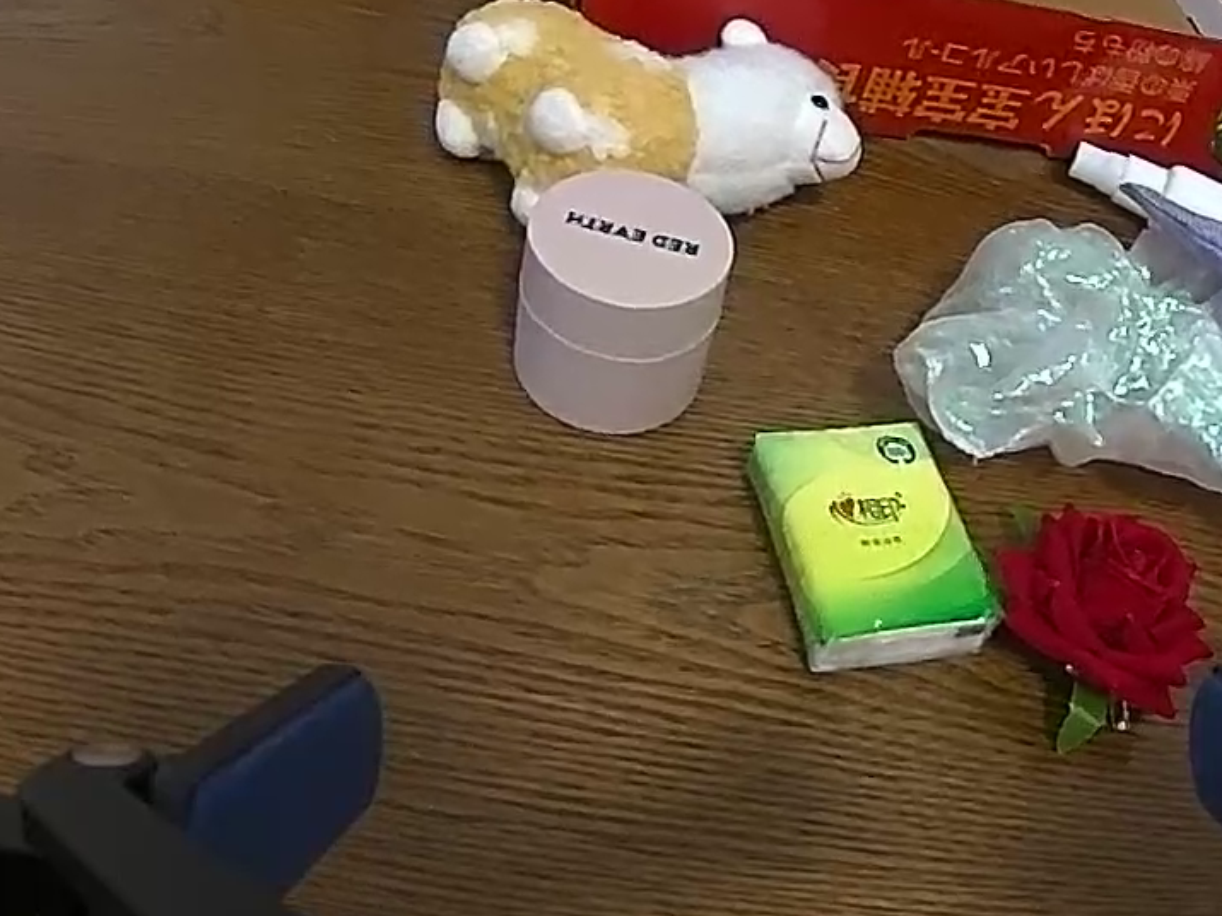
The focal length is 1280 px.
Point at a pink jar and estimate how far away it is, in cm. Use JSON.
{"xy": [617, 305], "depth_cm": 31.6}
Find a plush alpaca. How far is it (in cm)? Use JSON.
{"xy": [657, 103], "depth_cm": 37.1}
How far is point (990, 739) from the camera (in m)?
0.311
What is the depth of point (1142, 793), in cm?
30.8
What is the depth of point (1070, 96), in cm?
47.6
